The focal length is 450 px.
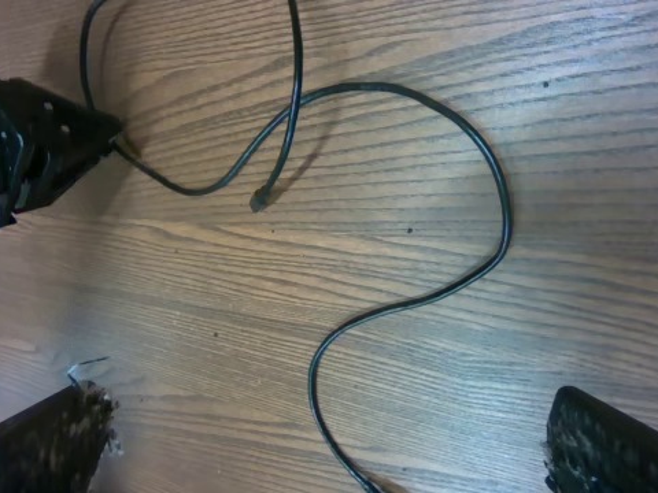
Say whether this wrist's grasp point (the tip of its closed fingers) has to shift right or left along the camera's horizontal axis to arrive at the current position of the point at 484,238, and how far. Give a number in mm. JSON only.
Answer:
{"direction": "right", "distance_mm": 92}

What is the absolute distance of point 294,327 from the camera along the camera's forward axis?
0.345 m

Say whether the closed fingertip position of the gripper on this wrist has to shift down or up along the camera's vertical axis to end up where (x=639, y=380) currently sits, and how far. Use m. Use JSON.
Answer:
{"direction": "down", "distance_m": 0.040}

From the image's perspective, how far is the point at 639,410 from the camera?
0.807ft

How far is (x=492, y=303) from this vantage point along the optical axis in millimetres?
270

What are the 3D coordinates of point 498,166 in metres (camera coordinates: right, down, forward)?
(0.096, -0.045, 0.250)

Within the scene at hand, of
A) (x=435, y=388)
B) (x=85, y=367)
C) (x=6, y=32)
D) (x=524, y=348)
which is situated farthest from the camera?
(x=85, y=367)

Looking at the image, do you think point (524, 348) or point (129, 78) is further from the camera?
point (129, 78)

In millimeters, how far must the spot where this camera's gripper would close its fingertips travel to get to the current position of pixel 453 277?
199

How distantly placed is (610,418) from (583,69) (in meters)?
0.204

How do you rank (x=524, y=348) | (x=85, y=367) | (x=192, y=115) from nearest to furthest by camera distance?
(x=524, y=348)
(x=192, y=115)
(x=85, y=367)

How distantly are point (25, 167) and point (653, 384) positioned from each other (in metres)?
0.400

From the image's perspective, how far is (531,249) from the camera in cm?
25.3

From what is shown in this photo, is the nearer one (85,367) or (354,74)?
(354,74)

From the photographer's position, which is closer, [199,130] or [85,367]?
[199,130]

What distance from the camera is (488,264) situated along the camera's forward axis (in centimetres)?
26.3

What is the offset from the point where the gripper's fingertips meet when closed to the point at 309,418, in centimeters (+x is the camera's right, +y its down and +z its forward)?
(-1.7, 10.5, 26.6)

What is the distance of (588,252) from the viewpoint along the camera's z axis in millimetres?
240

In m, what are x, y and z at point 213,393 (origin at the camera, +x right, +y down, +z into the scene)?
(-0.105, 0.134, 0.406)

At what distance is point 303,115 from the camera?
29.9 cm

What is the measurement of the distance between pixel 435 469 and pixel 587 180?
0.221 meters

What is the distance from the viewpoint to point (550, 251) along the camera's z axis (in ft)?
0.816

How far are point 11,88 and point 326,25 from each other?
21.0 cm

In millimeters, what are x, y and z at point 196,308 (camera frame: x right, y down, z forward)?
(-115, 54, 390)

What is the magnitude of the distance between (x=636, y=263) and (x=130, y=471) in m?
0.532

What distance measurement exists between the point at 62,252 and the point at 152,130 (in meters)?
0.194

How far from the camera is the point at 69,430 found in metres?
0.079
